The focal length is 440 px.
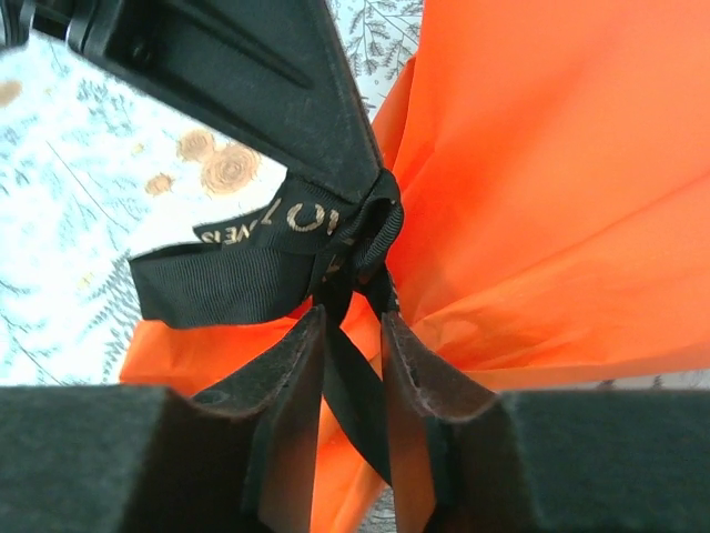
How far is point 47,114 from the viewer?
1.241 feet

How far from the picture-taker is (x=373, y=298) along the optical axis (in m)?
0.164

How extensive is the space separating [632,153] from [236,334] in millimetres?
190

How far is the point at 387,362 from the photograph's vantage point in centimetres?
12.3

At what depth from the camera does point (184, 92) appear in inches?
4.69

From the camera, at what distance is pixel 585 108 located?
0.205 meters

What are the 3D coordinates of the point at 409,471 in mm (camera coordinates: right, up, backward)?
(9, -35, -73)

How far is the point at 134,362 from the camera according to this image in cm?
16.8

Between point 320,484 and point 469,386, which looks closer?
point 469,386

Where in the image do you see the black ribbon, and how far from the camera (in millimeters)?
(223, 277), 139 millimeters

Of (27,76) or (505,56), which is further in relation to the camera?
(27,76)

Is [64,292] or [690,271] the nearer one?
[690,271]

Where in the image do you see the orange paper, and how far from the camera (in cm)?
[555,168], 19.8 cm

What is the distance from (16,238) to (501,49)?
35.7 cm

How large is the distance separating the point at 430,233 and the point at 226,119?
0.114 meters

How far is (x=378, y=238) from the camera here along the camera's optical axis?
5.75 inches

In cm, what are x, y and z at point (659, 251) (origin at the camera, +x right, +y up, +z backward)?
(11.7, 0.5, -16.8)

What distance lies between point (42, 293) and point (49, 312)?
1.8cm

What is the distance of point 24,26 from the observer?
106 mm
